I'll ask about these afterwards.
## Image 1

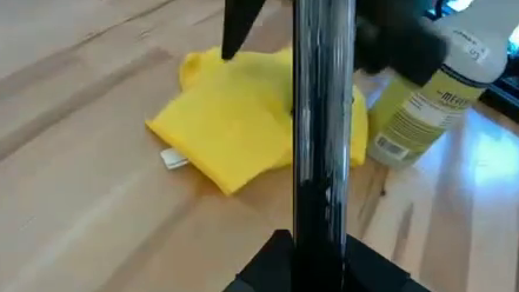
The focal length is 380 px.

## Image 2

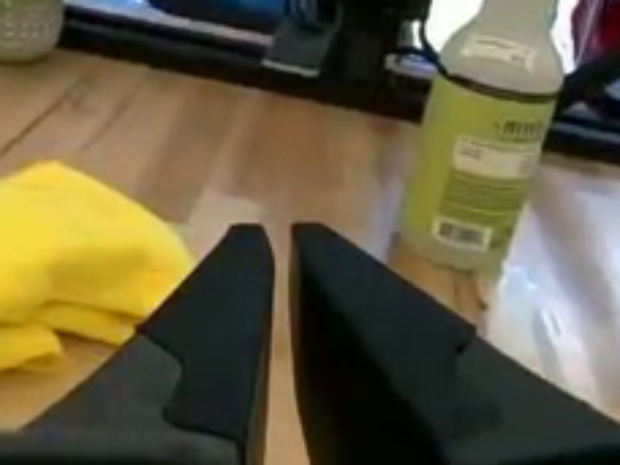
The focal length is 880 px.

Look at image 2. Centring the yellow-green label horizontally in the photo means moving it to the left.
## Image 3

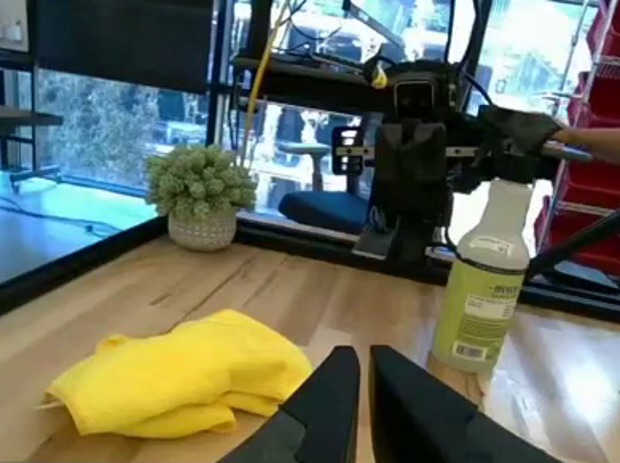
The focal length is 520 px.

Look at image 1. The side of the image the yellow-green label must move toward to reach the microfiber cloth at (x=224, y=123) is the left.
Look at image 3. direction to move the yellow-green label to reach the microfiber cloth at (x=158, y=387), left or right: left
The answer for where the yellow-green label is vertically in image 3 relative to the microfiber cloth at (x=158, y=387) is up.
